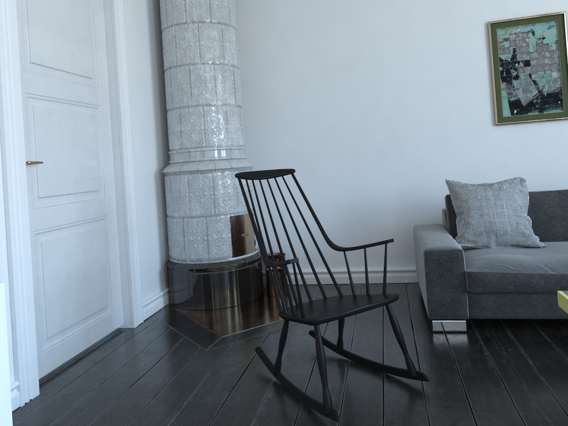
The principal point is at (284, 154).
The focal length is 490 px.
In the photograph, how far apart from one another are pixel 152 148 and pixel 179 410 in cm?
209

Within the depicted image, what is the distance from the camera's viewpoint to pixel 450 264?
9.15ft

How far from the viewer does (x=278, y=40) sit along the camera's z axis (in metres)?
4.18

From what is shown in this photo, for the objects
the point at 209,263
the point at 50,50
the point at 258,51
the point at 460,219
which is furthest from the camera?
the point at 258,51

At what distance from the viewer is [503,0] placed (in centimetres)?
381

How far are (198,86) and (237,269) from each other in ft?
4.59

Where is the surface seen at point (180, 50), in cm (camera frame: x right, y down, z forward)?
(-78, -79, 369)

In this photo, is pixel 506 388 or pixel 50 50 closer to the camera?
pixel 506 388

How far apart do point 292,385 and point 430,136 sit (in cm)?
239

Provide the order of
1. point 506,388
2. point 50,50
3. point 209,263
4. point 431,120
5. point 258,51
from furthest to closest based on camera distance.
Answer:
point 258,51
point 431,120
point 209,263
point 50,50
point 506,388

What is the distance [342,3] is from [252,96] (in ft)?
3.57

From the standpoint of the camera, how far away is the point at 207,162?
363 cm

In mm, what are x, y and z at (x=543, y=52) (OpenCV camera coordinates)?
(1994, -787, 3755)

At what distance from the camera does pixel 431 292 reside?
9.22 feet

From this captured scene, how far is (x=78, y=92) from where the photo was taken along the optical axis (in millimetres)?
2975

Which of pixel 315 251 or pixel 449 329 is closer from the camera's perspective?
pixel 449 329

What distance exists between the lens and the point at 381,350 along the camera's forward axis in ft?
8.57

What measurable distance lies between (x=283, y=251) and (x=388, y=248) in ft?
2.87

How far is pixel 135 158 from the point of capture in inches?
138

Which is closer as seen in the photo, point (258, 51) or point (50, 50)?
point (50, 50)

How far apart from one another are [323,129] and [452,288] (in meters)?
1.75

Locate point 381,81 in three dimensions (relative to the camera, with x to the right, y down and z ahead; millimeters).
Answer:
(802, -602, 4001)

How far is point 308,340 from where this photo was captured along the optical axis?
284cm
